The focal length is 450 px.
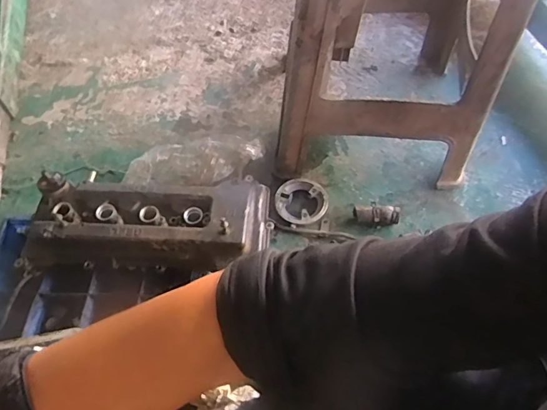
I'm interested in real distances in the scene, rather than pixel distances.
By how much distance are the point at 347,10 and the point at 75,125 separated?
0.763 meters

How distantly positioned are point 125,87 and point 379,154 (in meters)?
0.695

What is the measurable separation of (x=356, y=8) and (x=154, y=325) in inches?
28.67

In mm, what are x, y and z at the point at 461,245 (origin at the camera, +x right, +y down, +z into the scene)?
(90, 19, 215)

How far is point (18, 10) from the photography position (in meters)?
1.274

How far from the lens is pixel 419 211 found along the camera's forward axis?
1.029 m

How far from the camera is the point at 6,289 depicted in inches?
35.33

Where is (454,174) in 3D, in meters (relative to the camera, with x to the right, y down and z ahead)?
(0.421, -0.070, 1.045)

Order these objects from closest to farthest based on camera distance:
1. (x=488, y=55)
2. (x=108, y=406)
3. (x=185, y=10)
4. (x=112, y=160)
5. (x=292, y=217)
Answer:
(x=108, y=406), (x=488, y=55), (x=292, y=217), (x=112, y=160), (x=185, y=10)

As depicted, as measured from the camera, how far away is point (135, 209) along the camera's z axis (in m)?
0.881

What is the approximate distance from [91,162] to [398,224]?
766 millimetres

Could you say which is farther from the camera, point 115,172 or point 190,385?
point 115,172

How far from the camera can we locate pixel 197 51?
4.361 feet

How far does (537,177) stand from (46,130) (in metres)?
1.236

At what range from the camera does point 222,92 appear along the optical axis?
4.115 ft

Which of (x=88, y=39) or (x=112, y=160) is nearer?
(x=112, y=160)

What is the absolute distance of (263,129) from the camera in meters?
1.183

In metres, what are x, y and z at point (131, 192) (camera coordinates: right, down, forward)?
(-0.279, -0.025, 0.886)

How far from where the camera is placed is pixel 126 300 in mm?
876

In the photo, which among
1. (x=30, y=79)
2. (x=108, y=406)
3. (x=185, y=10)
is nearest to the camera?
(x=108, y=406)

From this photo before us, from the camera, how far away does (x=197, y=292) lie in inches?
10.24

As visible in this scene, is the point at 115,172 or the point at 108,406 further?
the point at 115,172

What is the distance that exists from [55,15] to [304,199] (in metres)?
1.004
